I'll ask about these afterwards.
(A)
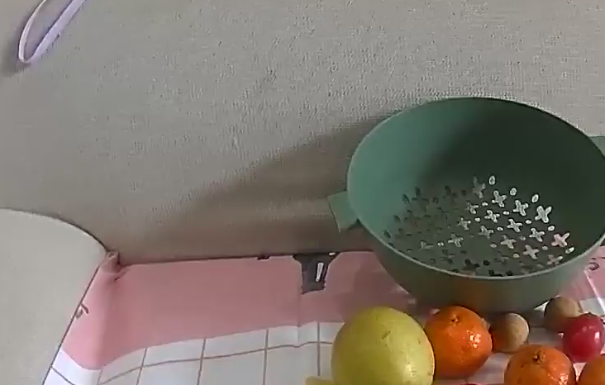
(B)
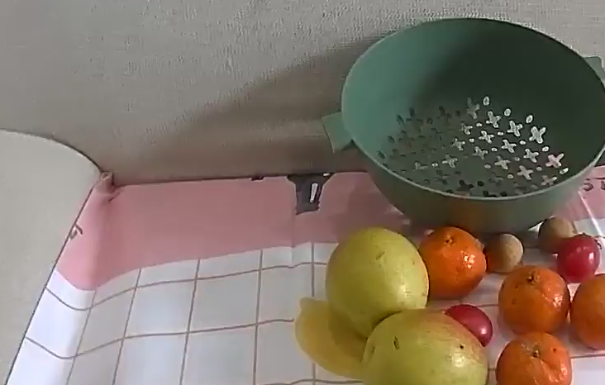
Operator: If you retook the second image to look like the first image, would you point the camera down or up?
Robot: Up.
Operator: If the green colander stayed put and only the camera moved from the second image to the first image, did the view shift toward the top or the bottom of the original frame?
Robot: The top.
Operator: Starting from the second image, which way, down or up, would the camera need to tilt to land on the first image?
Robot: Up.
